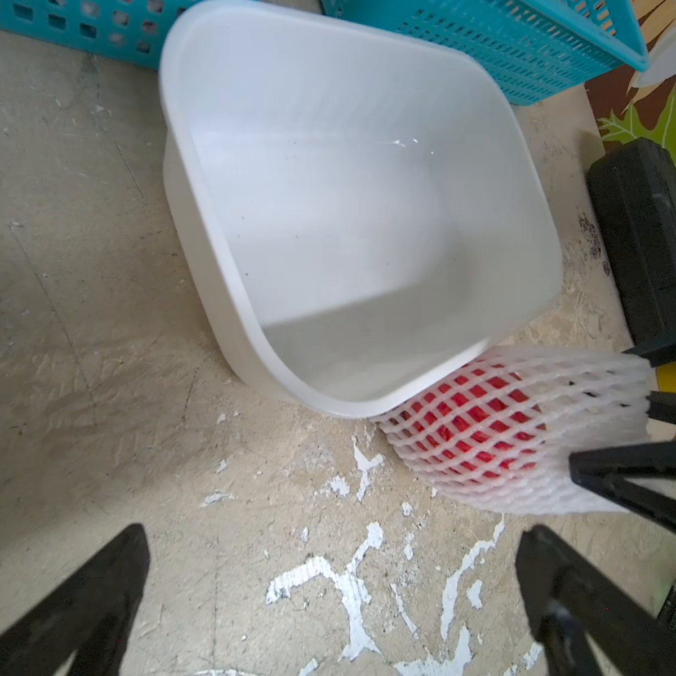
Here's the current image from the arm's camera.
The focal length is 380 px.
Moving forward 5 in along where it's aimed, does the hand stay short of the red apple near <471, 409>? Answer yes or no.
No.
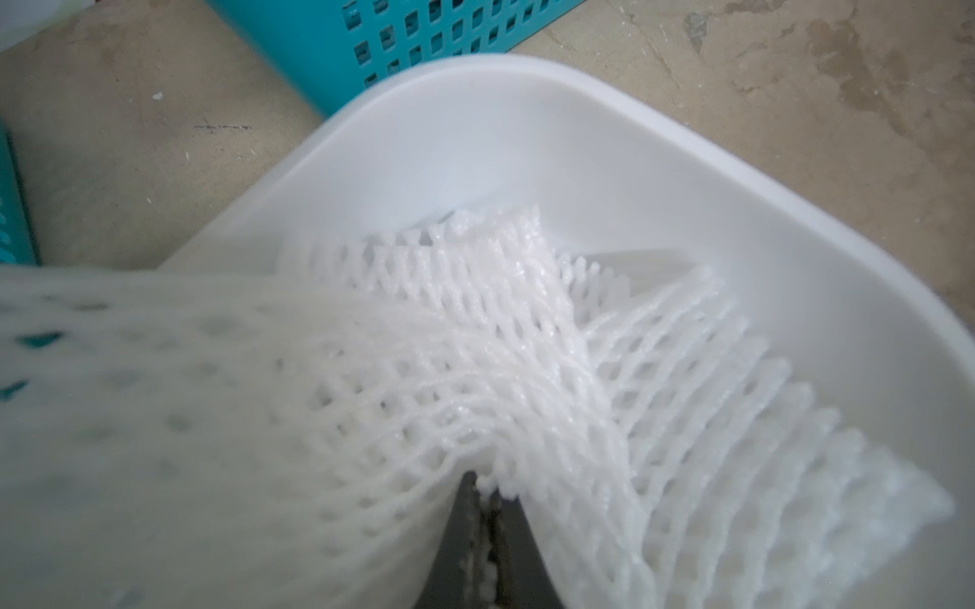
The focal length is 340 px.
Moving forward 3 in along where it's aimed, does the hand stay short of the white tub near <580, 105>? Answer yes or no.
No.
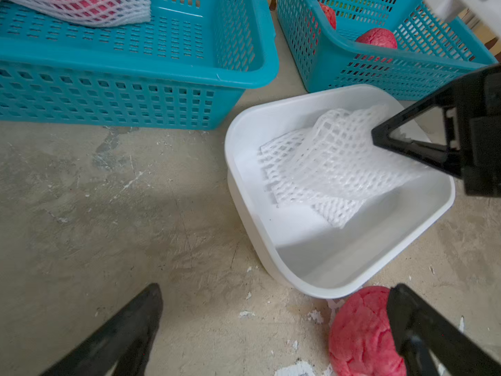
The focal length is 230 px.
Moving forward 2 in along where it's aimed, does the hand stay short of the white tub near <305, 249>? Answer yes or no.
Yes.
